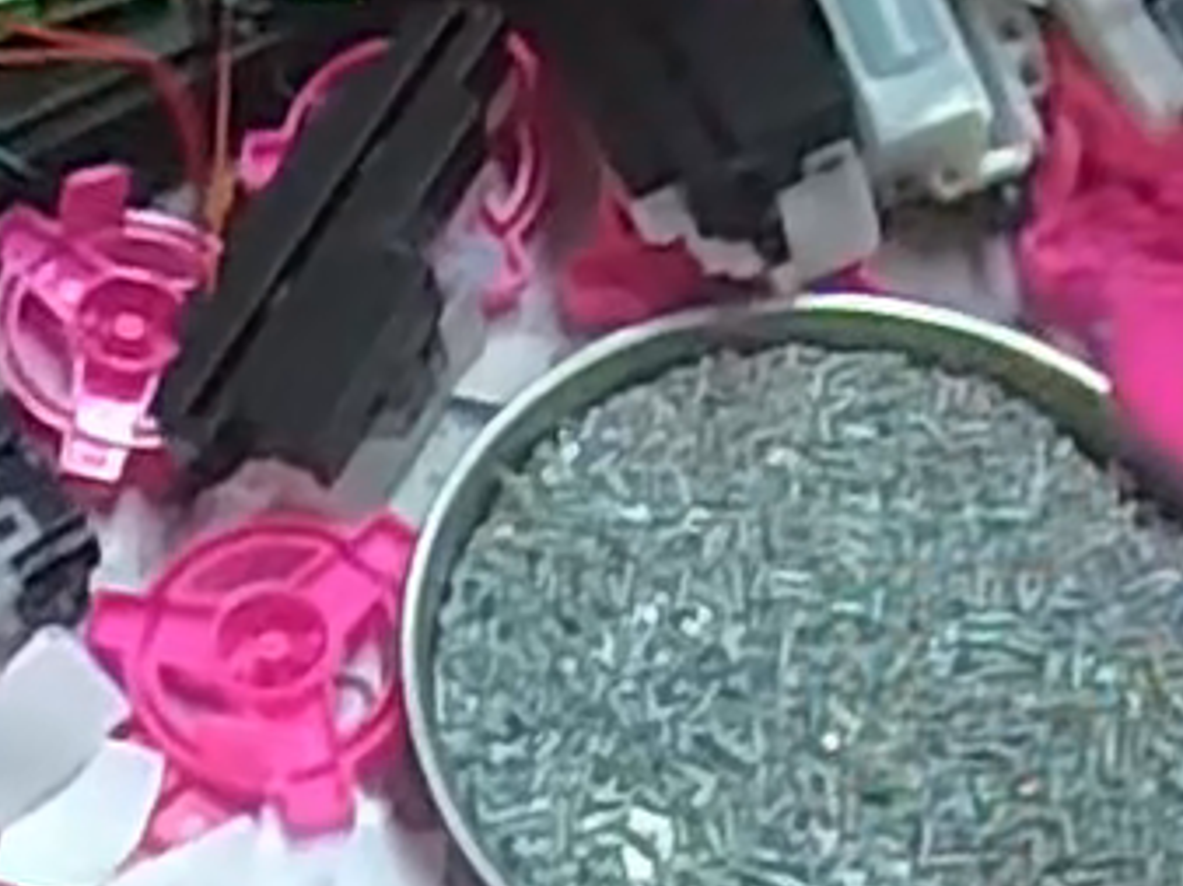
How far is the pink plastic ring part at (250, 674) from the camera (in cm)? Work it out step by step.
Edges: (86, 632), (397, 632)
Physical span ≈ 5.1 cm
Span in the image = 397 - 86 = 311 px
Focal length ≈ 2430 px
Distance = focal length × physical span / span in the image = 2430 × 5.1 / 311 = 39.8 cm
